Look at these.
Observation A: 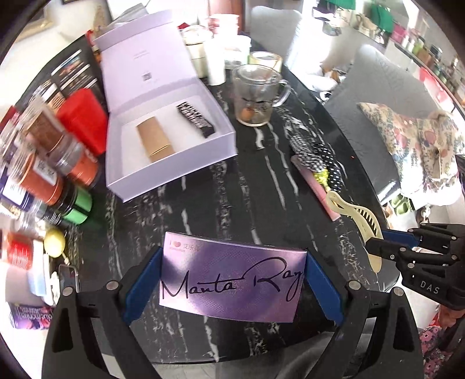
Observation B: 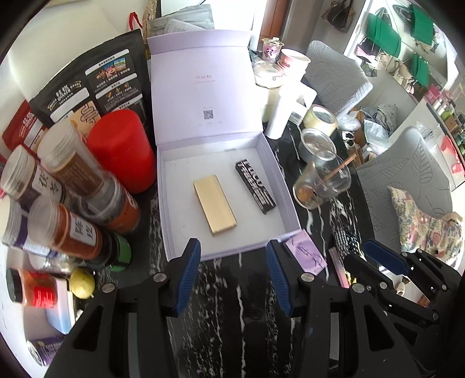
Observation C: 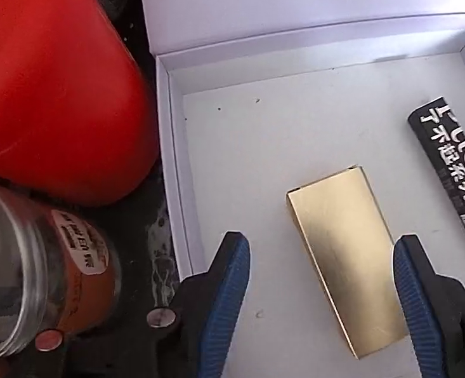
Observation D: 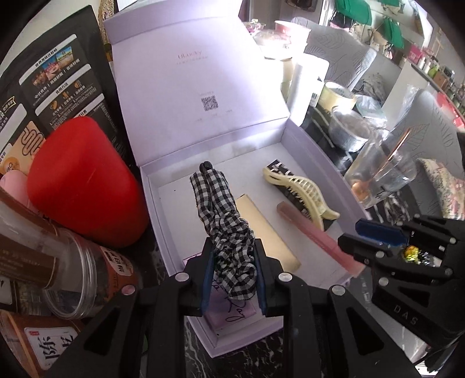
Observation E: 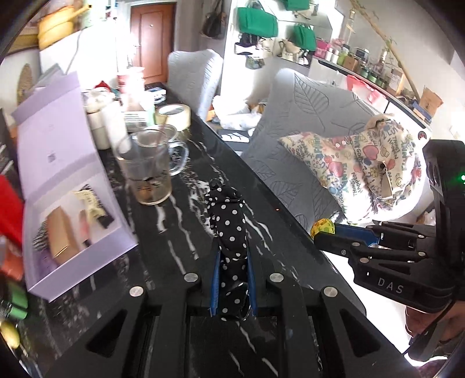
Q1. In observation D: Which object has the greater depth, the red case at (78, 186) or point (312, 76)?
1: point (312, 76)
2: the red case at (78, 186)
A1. 1: point (312, 76)

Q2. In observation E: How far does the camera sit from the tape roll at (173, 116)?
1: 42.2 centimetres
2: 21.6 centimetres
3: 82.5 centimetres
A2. 1: 42.2 centimetres

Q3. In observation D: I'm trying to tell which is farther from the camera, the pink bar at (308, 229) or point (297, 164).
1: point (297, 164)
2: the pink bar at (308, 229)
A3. 1: point (297, 164)

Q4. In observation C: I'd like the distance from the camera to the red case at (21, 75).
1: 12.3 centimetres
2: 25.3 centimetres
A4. 1: 12.3 centimetres

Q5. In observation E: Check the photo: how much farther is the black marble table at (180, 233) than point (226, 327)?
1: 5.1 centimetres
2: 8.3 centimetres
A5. 2: 8.3 centimetres

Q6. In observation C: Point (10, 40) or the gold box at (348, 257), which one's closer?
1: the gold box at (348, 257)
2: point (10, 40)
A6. 2: point (10, 40)

